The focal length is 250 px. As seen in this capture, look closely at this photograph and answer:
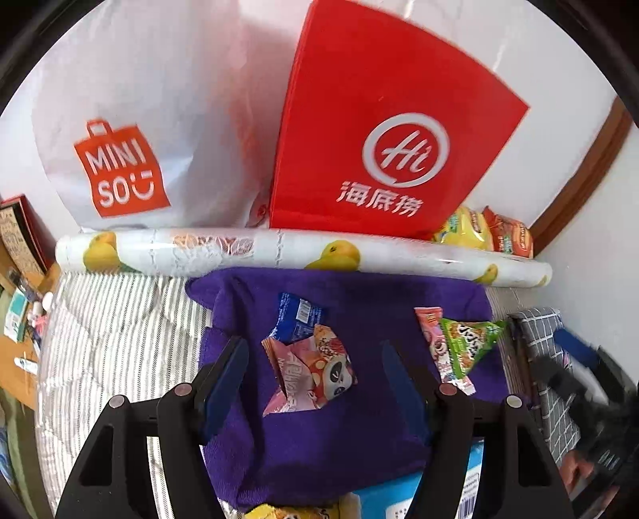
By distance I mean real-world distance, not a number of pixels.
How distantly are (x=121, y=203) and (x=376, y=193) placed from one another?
0.25 metres

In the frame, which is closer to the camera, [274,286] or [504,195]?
[274,286]

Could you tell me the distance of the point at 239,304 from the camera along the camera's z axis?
0.22m

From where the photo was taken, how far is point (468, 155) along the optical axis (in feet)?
0.62

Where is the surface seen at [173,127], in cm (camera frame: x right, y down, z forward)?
(-9.9, -10.4, 12.6)

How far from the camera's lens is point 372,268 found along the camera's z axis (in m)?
0.25

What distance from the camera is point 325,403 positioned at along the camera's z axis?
0.580ft

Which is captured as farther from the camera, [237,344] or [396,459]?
[396,459]

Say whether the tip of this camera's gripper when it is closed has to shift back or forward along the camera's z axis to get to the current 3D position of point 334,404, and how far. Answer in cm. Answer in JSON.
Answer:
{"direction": "forward", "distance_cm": 7.7}

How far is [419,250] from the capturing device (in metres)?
0.26

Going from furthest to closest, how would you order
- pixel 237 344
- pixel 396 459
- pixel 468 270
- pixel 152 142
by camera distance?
pixel 468 270 > pixel 396 459 > pixel 152 142 > pixel 237 344

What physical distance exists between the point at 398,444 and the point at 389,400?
0.05 m

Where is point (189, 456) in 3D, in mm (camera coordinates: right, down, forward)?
(-32, 47, 45)

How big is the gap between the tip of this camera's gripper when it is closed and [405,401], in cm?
6.2

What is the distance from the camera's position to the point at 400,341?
0.26 m

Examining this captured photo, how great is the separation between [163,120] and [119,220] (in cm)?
11.9

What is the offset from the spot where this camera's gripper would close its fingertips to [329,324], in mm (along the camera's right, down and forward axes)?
(15, 14, 120)

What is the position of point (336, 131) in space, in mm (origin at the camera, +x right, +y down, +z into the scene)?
(17, -120, 176)

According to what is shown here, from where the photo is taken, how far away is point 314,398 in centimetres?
17.1

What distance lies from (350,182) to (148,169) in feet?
0.61

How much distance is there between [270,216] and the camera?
0.26 meters

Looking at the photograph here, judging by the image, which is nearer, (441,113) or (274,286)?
(441,113)

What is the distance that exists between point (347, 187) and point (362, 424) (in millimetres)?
232

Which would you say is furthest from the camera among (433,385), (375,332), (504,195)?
(504,195)

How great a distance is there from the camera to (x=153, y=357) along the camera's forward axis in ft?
0.62

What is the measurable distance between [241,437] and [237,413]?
0.064 feet

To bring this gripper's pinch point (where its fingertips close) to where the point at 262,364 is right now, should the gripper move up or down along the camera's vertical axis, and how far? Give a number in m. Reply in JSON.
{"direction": "down", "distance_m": 0.045}
